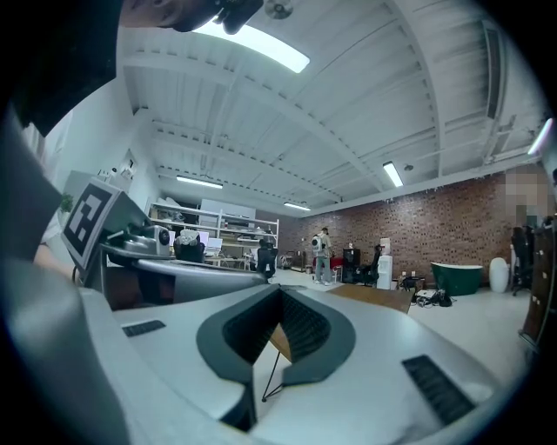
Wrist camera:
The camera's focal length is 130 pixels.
What depth does the camera see the table at column 376, row 297 at?

Around 0.68 m.

From where this photo was taken, how far away is the spot at pixel column 350, row 222?

Around 3.98 m.

Figure out whether the spot at pixel column 360, row 117 or the spot at pixel column 237, row 156 is nearer the camera.

The spot at pixel column 360, row 117.

I'd like the distance from the camera to the spot at pixel column 177, row 173.

Around 3.08 m.

